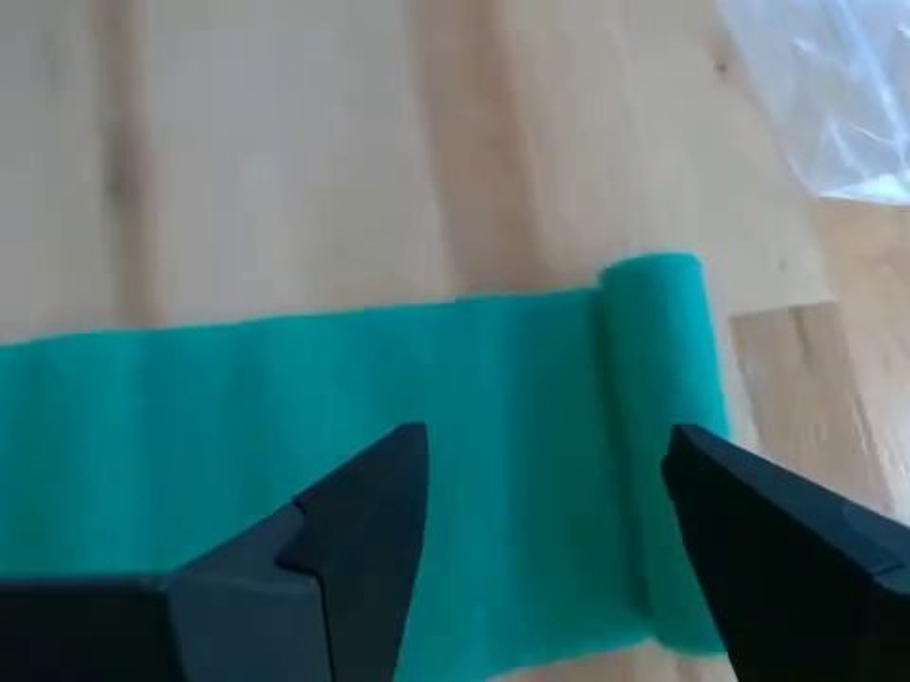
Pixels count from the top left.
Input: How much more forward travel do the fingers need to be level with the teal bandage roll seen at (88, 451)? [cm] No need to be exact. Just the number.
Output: 3
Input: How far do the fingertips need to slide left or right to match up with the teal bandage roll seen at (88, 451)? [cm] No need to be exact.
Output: left by 11
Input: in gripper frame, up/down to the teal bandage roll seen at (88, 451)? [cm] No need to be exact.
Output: down by 2
